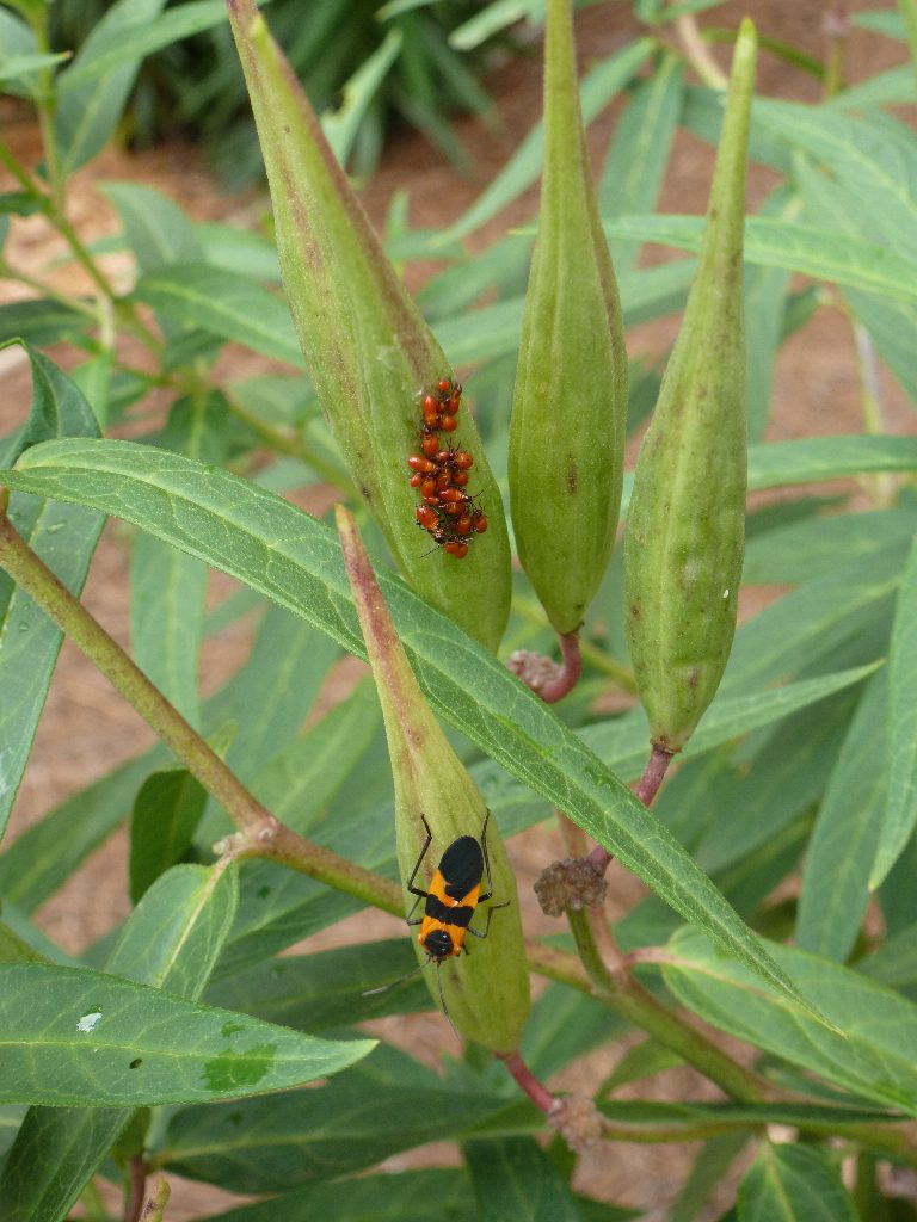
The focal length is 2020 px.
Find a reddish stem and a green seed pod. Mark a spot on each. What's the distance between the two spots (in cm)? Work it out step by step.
Reddish stem: at (640, 792), depth ~ 24.9 cm
Green seed pod: at (699, 464), depth ~ 23.4 cm
Difference across the image ~ 4.0 cm
Depth difference = 24.9 - 23.4 = 1.5 cm
Straight-line distance = sqrt(difference across the image**2 + depth difference**2) = sqrt(4.0**2 + 1.5**2) = 4.3 cm
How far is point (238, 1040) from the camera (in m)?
0.234
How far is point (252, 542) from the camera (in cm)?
24.5
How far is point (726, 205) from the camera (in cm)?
21.6
